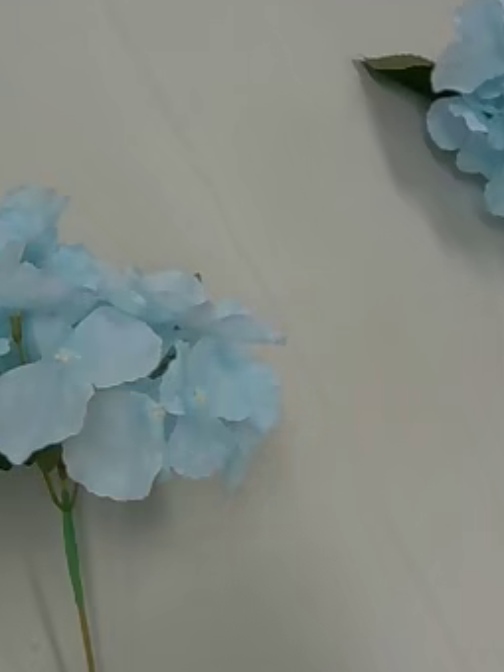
| larger camera distance the spot at (x=400, y=611) or the spot at (x=400, y=74) | spot at (x=400, y=74) |
| the spot at (x=230, y=586) depth from viewpoint (centimetres) | 35.0 |
| distance camera to the spot at (x=305, y=615) (centimetres) | 36.3 |
| camera depth of the spot at (x=323, y=597) (centimetres) | 37.0 |
| depth to the spot at (x=425, y=421) (centimetres) | 43.8 |
| camera depth of the spot at (x=151, y=321) (centimetres) | 27.8 |
| the spot at (x=151, y=321) distance from the spot at (x=425, y=421) (centimetres) | 21.4 |
